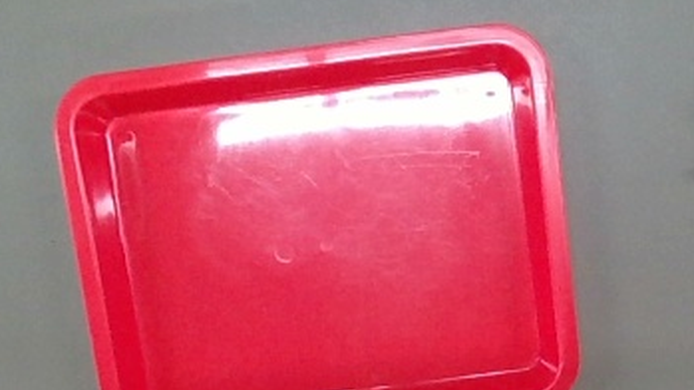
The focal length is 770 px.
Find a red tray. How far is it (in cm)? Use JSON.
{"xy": [323, 241], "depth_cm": 54.6}
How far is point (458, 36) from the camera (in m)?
0.509
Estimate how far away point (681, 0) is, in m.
0.531
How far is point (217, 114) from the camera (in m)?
0.533
